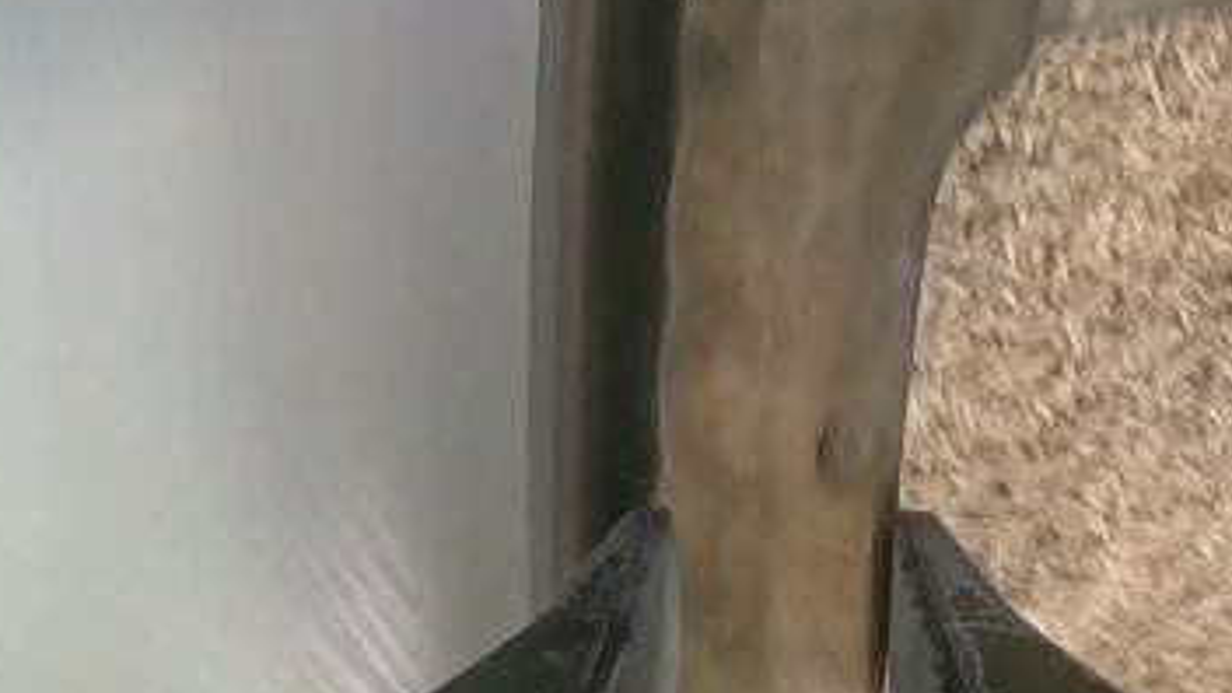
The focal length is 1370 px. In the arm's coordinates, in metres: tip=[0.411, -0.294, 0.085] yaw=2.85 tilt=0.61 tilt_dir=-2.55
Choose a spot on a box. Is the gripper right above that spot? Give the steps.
Box: pixel (771, 201)
Going straight down, the gripper lands at: (777, 543)
Offset right in the image ≈ -0.001 m
Offset up in the image ≈ 0.039 m
Image right, in the arm's axes = (cos(yaw), sin(yaw)) = (cos(2.85), sin(2.85)) = (-0.958, 0.287)
Image up, in the arm's axes = (-sin(yaw), cos(yaw)) = (-0.287, -0.958)
Move = offset right · image right + offset up · image up = -0.001 · (-0.958, 0.287) + 0.039 · (-0.287, -0.958) = (-0.010, -0.038) m
Goal = tip + move = (0.411, -0.294) + (-0.010, -0.038) = (0.401, -0.332) m
Distance to move = √((-0.010)² + (-0.038)²) = 0.039 m
Lined up (within 0.02 m)? 0.039 ≥ 0.02, so no
